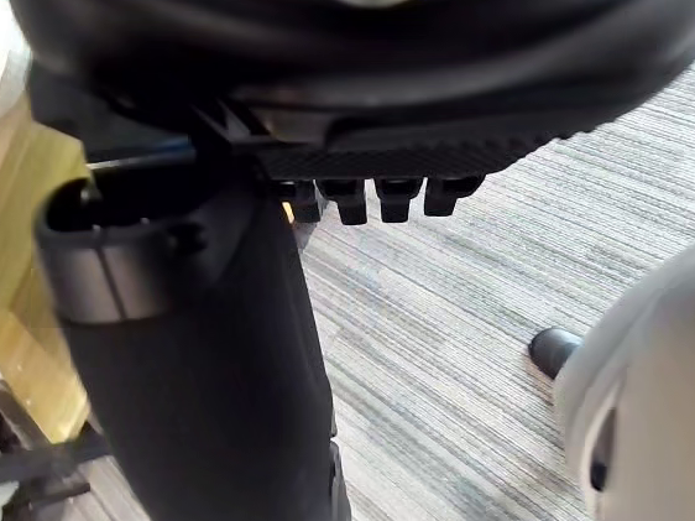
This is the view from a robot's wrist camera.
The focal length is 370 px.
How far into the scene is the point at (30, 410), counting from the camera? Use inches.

17.2

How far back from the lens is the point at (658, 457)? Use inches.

5.9

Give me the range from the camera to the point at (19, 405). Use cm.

44.0

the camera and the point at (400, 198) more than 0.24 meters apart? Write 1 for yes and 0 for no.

0

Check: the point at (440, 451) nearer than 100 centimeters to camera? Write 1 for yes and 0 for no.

1

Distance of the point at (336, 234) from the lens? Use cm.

66.0

